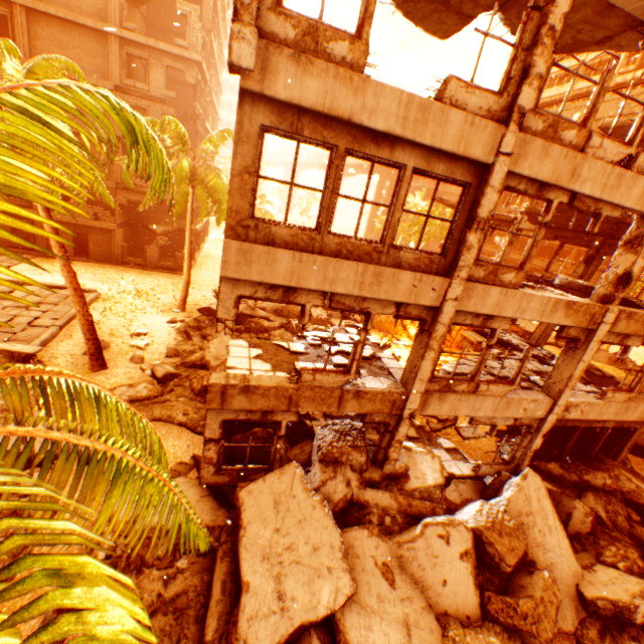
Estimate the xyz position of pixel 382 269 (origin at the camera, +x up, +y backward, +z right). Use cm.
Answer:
(109, -666, 126)

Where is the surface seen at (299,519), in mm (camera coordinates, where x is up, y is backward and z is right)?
(-4193, -6828, -480)

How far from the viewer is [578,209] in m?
7.36

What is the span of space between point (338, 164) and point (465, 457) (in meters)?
10.2

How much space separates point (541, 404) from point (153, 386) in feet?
42.0

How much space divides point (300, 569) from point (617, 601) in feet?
24.8

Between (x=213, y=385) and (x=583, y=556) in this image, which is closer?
(x=213, y=385)

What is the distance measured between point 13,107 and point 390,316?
21.5 m

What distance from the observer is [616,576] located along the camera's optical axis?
8.03 metres

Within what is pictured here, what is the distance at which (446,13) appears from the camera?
7520mm

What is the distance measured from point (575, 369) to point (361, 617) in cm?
832

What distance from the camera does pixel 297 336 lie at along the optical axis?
397 inches

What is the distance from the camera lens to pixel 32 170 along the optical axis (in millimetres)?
2326

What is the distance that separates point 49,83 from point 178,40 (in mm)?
27490

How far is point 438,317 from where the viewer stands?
24.2ft

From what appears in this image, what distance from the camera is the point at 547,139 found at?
649 centimetres

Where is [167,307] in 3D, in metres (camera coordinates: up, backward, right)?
(0.94, -20.78, -9.97)

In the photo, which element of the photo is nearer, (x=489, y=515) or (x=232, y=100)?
(x=489, y=515)

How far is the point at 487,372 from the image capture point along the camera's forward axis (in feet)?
35.1

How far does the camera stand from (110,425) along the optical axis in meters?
3.20

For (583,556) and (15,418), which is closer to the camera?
(15,418)

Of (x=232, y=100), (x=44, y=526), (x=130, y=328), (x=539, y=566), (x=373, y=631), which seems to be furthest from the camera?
(x=232, y=100)

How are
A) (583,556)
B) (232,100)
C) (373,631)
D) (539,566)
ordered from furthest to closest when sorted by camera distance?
(232,100), (583,556), (539,566), (373,631)
